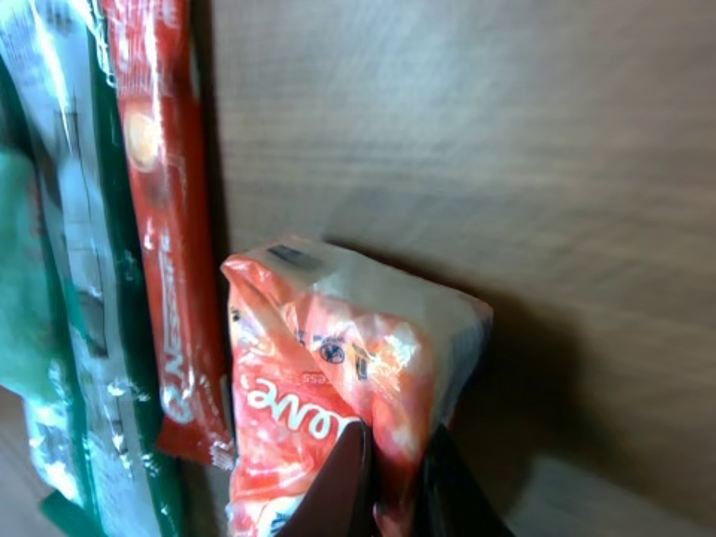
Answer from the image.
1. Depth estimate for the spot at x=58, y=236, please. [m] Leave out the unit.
0.192
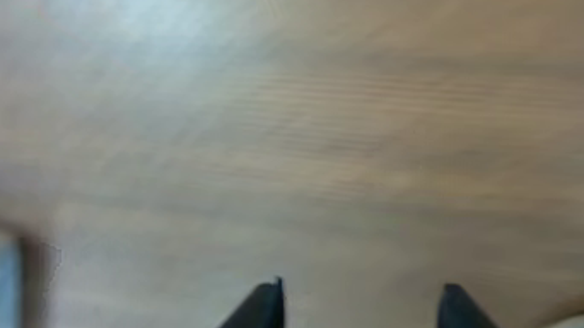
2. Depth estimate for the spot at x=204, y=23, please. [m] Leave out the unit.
0.221
